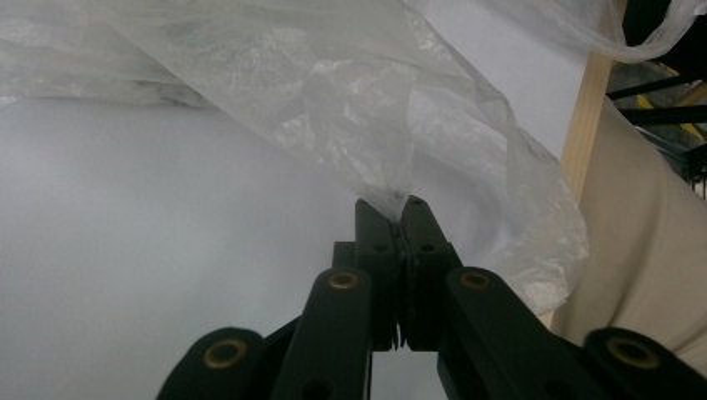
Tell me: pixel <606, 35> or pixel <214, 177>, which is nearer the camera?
Pixel <214, 177> is nearer the lens.

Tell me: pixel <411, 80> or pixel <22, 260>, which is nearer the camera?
Pixel <22, 260> is nearer the lens.

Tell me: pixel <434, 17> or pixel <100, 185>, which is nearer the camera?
Pixel <100, 185> is nearer the lens.

